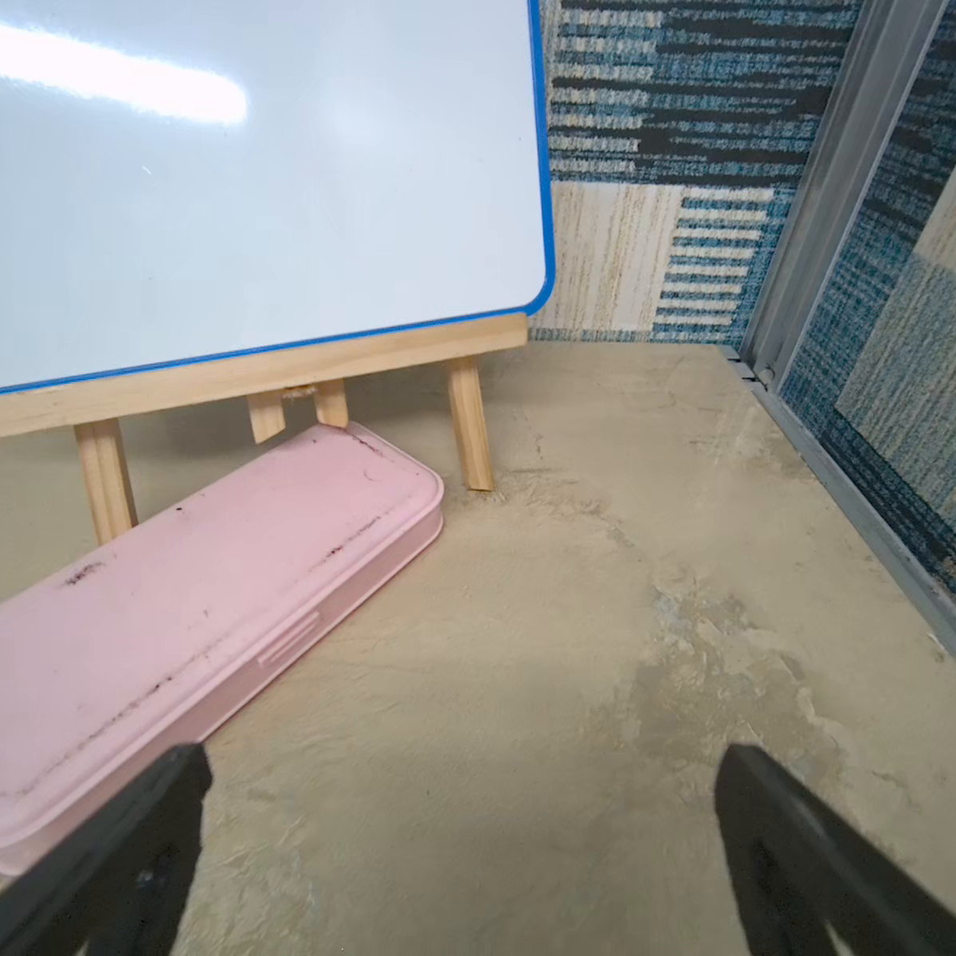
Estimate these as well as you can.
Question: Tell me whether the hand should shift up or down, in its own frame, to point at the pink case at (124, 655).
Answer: To aim directly at the pink case at (124, 655), the end effector must shift, in its own frame, down.

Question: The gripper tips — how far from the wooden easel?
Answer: roughly 183 mm

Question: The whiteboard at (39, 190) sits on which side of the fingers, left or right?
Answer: Easy: left.

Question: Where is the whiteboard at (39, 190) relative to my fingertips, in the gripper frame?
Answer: Move 160 mm left, 86 mm up and 159 mm forward.

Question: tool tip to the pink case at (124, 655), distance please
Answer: roughly 154 mm

